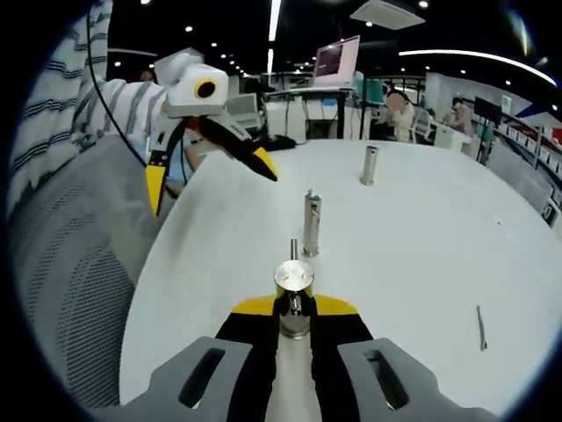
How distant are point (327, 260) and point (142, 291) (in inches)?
7.67

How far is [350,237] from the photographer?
0.196 m

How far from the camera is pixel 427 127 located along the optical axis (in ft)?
7.711

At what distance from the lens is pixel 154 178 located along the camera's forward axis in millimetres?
133

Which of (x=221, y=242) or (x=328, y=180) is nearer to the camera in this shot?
(x=221, y=242)

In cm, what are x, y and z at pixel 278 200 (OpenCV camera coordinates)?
(-1.6, -1.9, 25.9)

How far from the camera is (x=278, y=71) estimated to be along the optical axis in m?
4.091

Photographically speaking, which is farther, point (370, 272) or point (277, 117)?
point (277, 117)

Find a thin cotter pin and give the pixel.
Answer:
(295, 248)

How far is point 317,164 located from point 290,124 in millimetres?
1649

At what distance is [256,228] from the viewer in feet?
0.703

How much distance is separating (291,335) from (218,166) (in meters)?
0.371

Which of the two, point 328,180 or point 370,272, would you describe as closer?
point 370,272

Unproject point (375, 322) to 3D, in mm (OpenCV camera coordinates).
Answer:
(67, 84, 117)

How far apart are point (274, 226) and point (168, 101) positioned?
0.201m

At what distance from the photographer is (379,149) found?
0.481 m

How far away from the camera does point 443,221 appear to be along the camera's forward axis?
8.18 inches

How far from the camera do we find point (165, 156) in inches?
5.76
